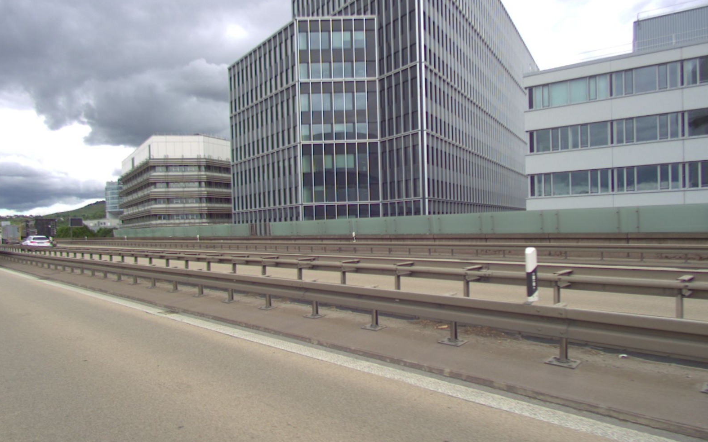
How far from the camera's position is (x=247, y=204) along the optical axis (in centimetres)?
7695

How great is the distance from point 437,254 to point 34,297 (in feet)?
58.5

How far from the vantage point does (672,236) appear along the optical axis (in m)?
16.9

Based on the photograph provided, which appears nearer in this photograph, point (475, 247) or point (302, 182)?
point (475, 247)

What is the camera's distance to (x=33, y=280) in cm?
1674

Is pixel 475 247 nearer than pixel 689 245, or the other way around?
pixel 689 245

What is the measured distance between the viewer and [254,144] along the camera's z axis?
2869 inches

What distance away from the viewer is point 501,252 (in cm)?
2152

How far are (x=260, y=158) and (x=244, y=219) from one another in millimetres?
11296

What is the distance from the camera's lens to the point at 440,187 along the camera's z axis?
61.4 m

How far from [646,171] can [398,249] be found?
75.9ft

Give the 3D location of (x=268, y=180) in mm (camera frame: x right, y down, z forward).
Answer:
(-13569, -6186, 70805)

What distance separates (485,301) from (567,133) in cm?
3387

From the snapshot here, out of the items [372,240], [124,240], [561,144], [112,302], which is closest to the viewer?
[112,302]

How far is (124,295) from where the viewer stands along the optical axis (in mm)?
11265

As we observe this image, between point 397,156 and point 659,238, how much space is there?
44.8 metres

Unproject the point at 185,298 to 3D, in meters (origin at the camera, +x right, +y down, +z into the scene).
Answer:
(-3.90, 1.73, 10.27)

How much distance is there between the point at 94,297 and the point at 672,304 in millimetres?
12769

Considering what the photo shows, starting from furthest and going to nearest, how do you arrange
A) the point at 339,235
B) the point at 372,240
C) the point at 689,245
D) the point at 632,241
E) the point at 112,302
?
the point at 339,235 > the point at 372,240 > the point at 632,241 > the point at 689,245 > the point at 112,302

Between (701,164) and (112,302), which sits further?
(701,164)

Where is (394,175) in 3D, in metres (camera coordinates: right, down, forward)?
(5.43, -5.90, 60.53)

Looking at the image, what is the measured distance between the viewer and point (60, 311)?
30.6ft

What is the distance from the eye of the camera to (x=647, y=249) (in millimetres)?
16406
